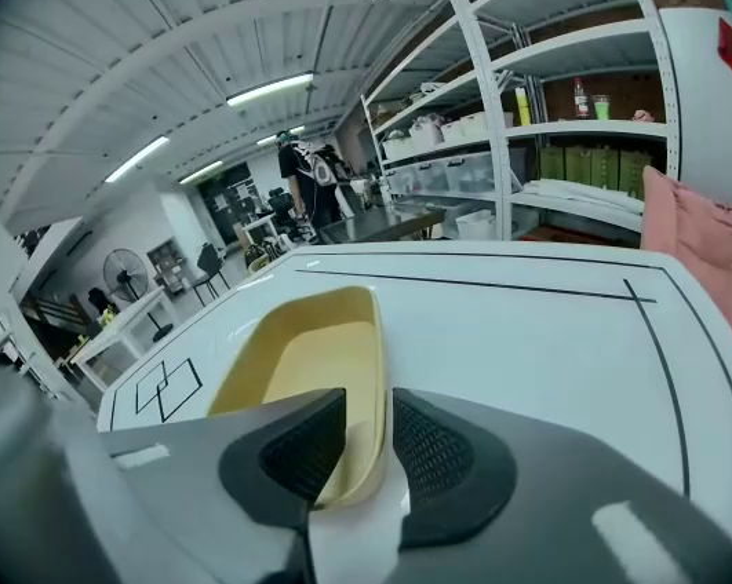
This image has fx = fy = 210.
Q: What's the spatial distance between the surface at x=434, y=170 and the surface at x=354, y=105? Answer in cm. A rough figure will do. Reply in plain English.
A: Measured point to point, the surface at x=434, y=170 and the surface at x=354, y=105 are 387 cm apart.
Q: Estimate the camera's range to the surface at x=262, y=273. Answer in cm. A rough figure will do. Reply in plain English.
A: In this image, the depth of the surface at x=262, y=273 is roughly 47 cm.
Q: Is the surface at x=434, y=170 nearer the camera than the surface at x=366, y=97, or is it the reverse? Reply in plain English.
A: Checking the surface at x=434, y=170 against the surface at x=366, y=97, the one with less depth is the surface at x=434, y=170.
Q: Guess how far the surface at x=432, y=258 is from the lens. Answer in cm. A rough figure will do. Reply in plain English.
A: Along the camera's viewing axis, the surface at x=432, y=258 is 32 cm out.
